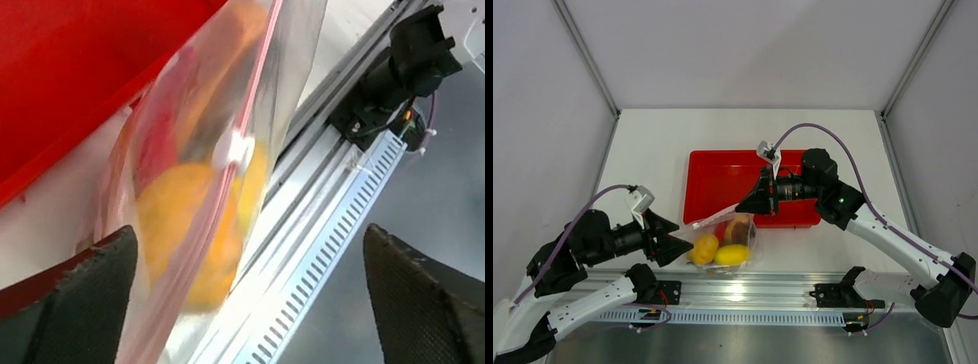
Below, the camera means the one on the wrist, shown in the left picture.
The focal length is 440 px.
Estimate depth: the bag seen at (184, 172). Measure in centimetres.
About 23.2 centimetres.
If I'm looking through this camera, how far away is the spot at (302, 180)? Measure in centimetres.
About 53.6 centimetres.
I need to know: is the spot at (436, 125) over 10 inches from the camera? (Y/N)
Y.
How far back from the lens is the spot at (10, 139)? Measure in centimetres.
About 40.9 centimetres.
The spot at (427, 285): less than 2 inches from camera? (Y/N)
N.
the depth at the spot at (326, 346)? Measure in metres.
About 0.472 metres.
